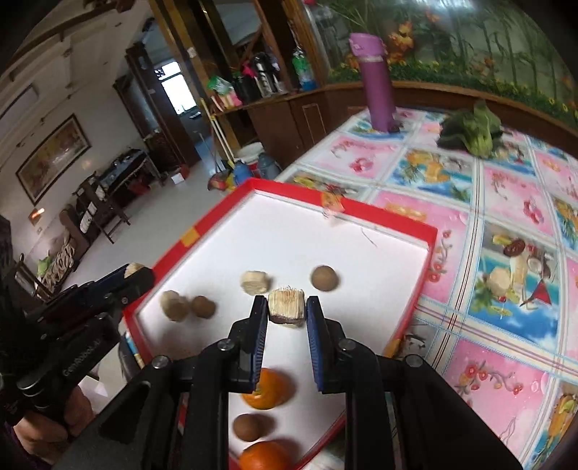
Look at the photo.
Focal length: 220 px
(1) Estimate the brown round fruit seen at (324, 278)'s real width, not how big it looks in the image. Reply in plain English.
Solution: For the brown round fruit seen at (324, 278), the width is 2.3 cm.
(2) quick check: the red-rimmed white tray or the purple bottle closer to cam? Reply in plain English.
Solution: Of the red-rimmed white tray and the purple bottle, the camera is closer to the red-rimmed white tray.
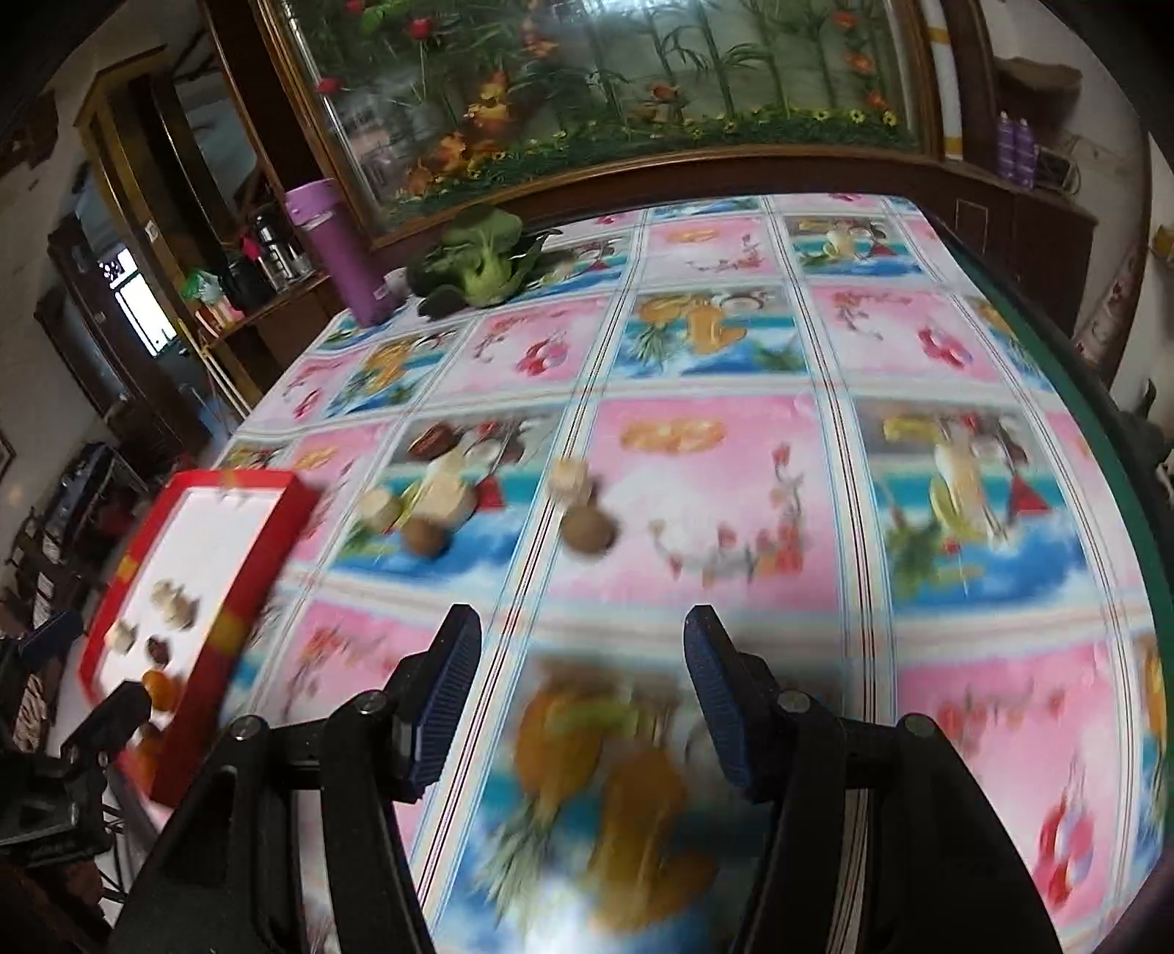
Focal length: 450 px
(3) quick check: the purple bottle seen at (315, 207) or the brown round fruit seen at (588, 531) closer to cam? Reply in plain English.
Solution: Of the purple bottle seen at (315, 207) and the brown round fruit seen at (588, 531), the camera is closer to the brown round fruit.
